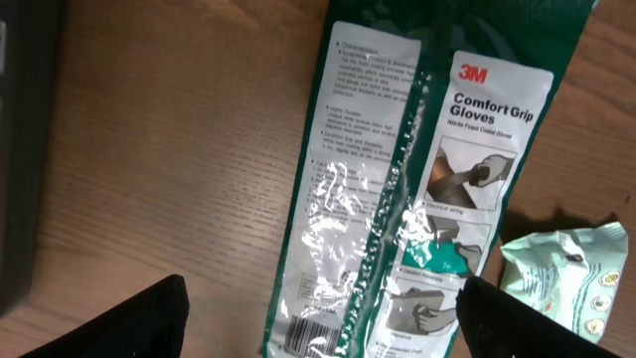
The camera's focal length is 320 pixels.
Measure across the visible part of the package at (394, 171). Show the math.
True size ~ 12.9 cm
Edge pixels: (301, 153), (508, 194)
Apparent size = sqrt((508 - 301)**2 + (194 - 153)**2) = 211 px
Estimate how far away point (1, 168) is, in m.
0.175
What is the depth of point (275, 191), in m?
0.216
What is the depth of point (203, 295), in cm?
24.1
